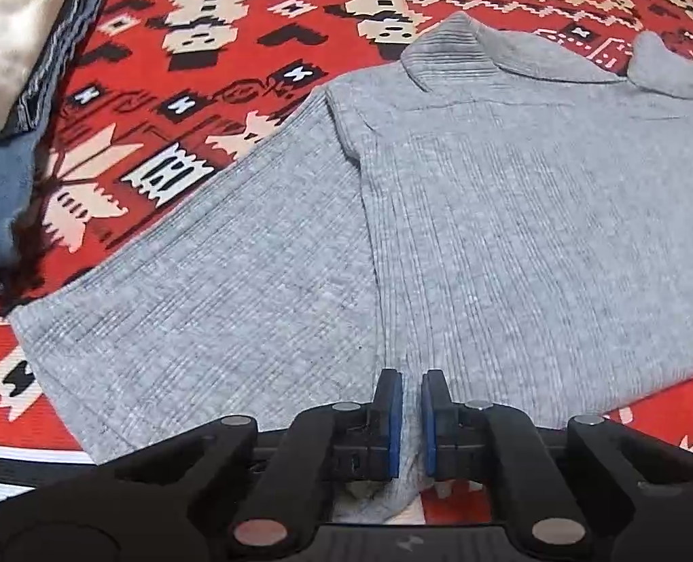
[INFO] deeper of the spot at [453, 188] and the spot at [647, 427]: spot at [453, 188]
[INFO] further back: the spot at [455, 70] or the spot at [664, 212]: spot at [455, 70]
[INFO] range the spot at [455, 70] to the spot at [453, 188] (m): 0.090
